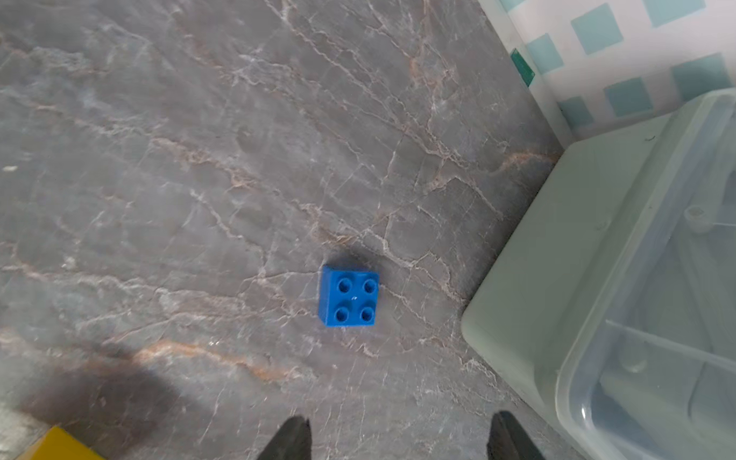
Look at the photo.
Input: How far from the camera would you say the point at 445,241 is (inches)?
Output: 10.6 in
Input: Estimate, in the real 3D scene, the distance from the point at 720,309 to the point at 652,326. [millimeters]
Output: 26 mm
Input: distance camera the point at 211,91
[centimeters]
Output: 20.6 cm
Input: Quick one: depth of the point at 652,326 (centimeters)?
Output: 15.6 cm
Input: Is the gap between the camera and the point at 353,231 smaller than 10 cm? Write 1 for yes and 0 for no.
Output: 0
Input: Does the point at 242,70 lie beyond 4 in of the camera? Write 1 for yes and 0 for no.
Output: 1
